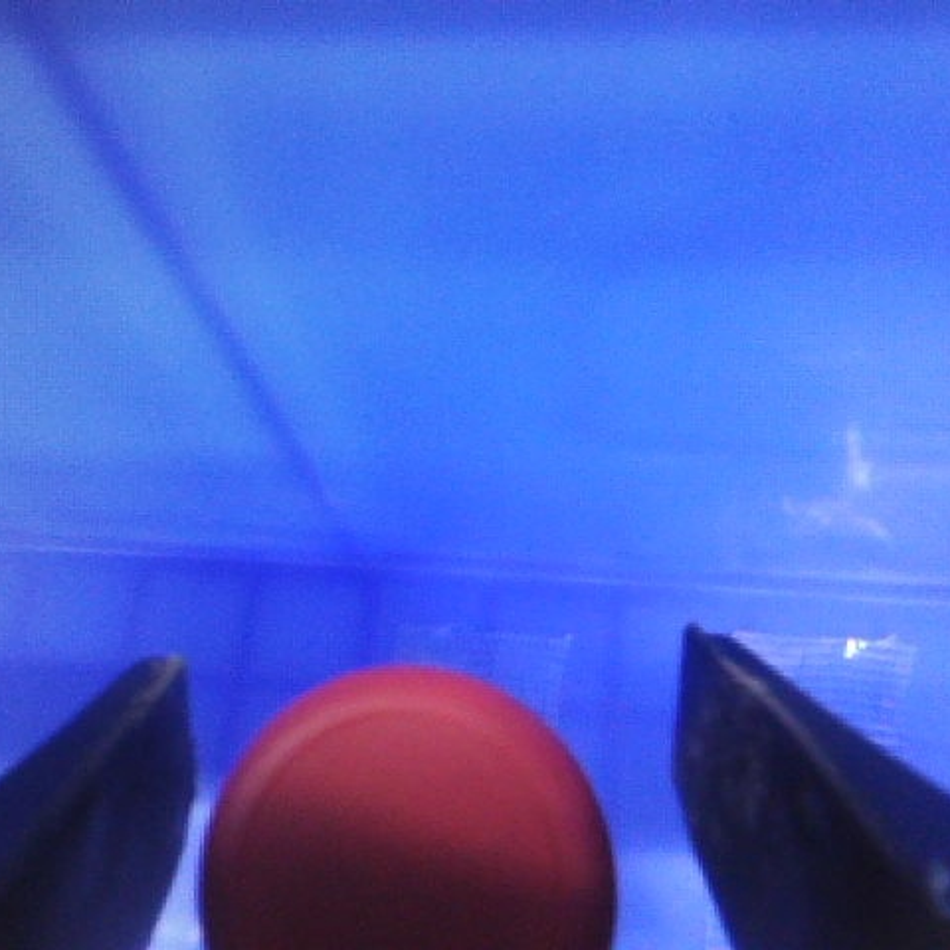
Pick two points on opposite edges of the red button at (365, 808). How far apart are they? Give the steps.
True span ≈ 3.6 cm
Endpoints: (216, 808), (598, 808)
Span in the image = 598 - 216 = 382 px
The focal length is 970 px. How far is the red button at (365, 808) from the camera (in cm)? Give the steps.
Depth = focal length · true span / span in the image = 970 · 3.6 / 382 = 9.1 cm
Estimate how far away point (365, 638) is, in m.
0.17
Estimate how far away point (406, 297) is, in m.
0.09
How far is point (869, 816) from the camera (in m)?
0.08
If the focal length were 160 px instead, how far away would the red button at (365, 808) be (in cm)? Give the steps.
Depth = focal length · true span / span in the image = 160 · 3.6 / 382 = 1.5 cm
